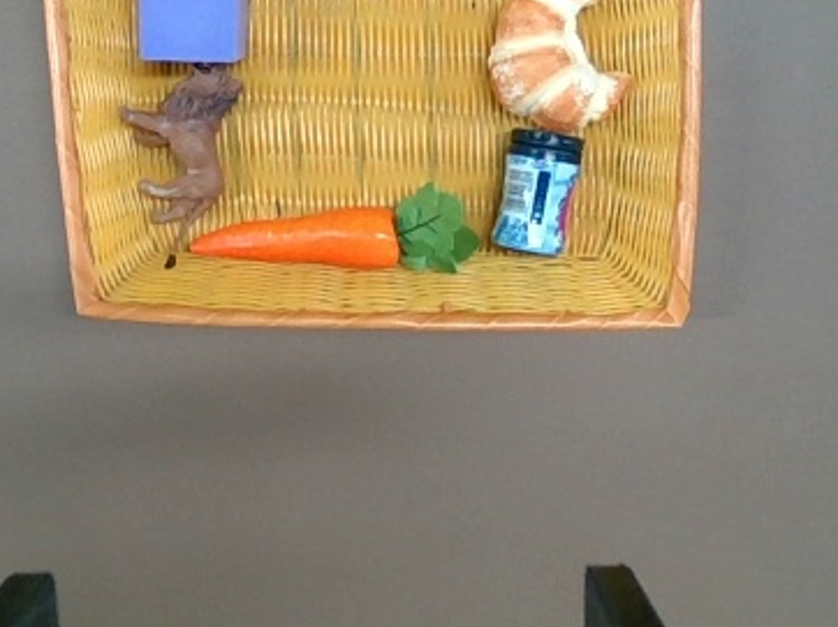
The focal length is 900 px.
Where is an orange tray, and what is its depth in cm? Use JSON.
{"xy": [679, 89], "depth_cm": 54.9}
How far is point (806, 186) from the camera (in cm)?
61.0
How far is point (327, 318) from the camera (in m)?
0.57
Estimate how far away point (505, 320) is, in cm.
56.6
